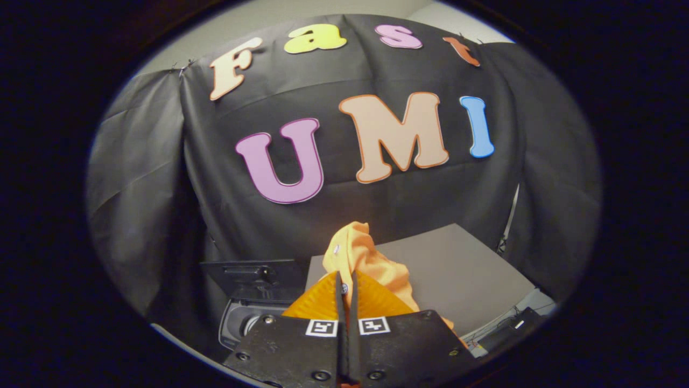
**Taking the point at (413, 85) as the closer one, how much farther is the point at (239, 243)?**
16.4 centimetres

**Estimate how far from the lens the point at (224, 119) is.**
41.4 centimetres

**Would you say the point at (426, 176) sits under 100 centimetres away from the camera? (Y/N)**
Y

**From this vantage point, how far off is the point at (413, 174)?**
49.8 centimetres

